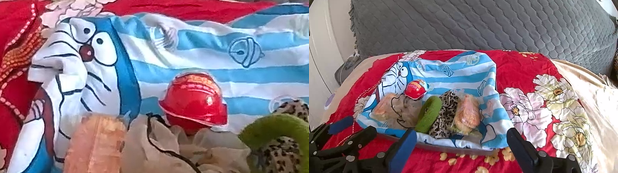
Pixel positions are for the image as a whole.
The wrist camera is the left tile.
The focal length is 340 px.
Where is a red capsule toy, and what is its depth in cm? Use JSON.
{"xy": [194, 102], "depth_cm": 24.5}
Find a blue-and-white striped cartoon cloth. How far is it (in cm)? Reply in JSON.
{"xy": [240, 64], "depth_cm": 33.5}
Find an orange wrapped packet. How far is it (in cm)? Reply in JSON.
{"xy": [92, 165], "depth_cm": 20.8}
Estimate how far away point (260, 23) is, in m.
0.341
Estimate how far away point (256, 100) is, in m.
0.311
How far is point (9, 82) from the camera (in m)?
0.286
